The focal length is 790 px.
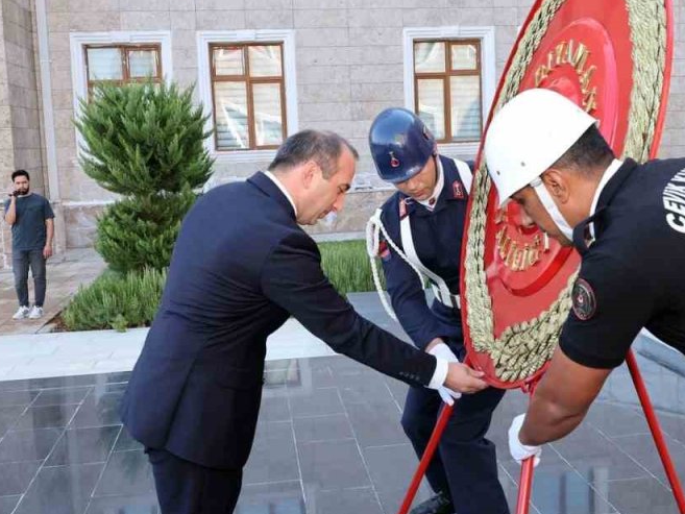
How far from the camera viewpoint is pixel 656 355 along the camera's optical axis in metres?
6.37

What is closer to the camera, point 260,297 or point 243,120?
point 260,297

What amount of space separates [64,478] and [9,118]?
35.1ft

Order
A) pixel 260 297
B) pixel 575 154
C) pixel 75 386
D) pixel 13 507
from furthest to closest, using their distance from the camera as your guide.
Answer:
pixel 75 386 > pixel 13 507 > pixel 260 297 > pixel 575 154

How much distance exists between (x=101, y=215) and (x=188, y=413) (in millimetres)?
8449

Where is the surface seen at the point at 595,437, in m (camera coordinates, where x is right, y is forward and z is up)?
(1.55, 4.77, -1.10)

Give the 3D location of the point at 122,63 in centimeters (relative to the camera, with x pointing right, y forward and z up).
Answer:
(-419, 1539, 373)

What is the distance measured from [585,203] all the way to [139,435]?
1602 mm

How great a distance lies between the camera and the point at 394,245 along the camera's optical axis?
3.27 meters

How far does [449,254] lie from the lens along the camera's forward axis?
10.4 ft

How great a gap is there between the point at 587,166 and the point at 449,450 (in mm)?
1847

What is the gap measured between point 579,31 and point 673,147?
587 inches

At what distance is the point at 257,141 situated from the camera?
15.9m

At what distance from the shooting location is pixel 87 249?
15813mm

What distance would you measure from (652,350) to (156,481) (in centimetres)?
495

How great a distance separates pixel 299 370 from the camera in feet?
22.2

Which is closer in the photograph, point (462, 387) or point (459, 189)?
point (462, 387)

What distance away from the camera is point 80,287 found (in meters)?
9.78

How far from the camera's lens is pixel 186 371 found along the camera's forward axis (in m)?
2.54

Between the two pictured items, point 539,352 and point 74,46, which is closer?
point 539,352

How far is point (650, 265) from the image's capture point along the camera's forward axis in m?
1.51

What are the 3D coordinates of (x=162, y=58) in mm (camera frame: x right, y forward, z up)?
(-3435, 15331, 3805)

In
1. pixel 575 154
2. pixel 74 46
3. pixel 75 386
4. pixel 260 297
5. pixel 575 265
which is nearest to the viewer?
pixel 575 154
